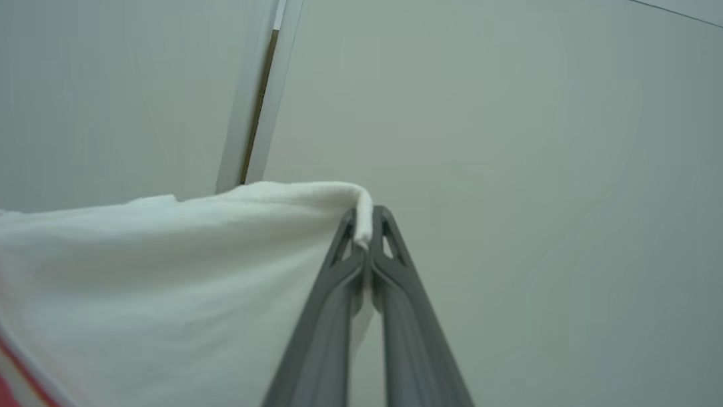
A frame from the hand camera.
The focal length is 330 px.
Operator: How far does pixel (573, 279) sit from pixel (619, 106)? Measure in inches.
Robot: That's roughly 13.7 in.
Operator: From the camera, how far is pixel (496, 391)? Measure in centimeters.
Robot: The camera is 62.6 cm from pixel (496, 391).
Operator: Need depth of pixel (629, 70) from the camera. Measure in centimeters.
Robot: Somewhere near 63.1 cm.
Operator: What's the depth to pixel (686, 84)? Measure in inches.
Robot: 24.8 in from the camera.
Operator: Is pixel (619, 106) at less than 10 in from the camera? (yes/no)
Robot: No
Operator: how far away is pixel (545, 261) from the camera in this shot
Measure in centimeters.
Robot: Pixel (545, 261) sits about 62.5 cm away.
